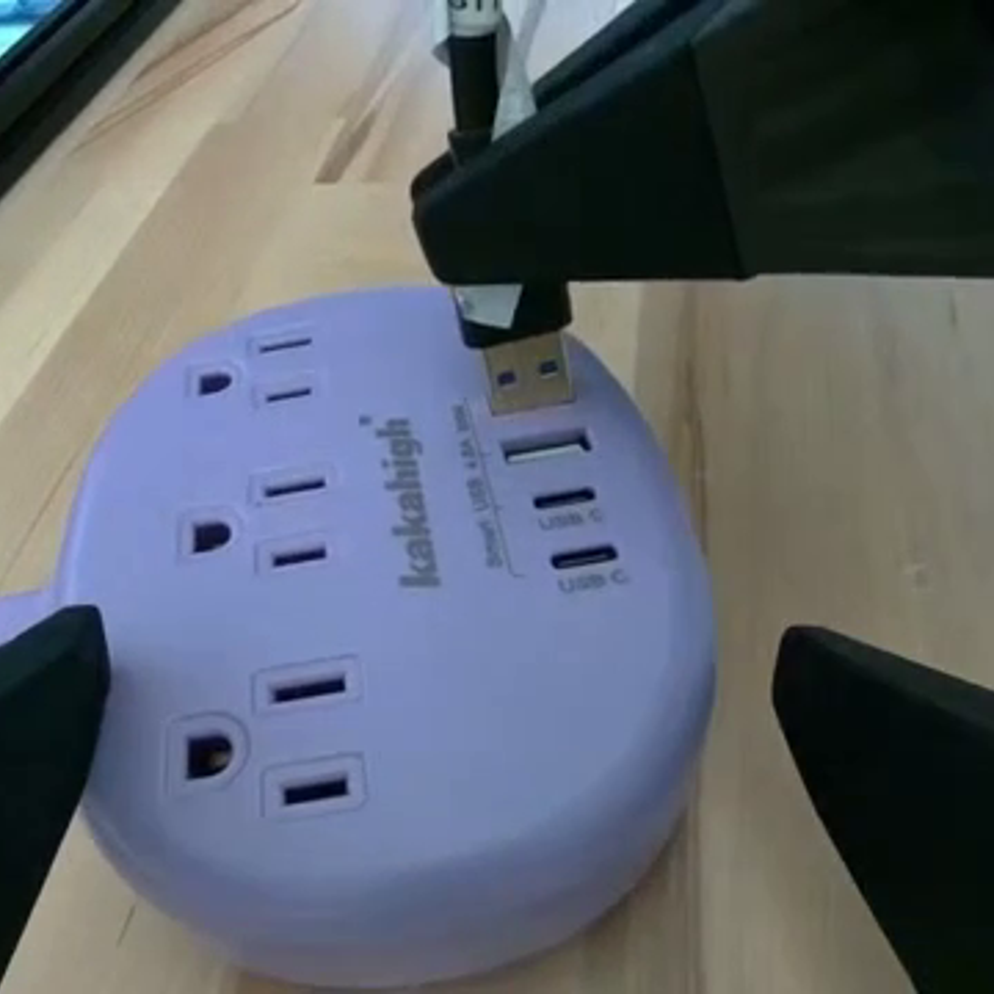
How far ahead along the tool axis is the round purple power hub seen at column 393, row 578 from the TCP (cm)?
~0.7 cm

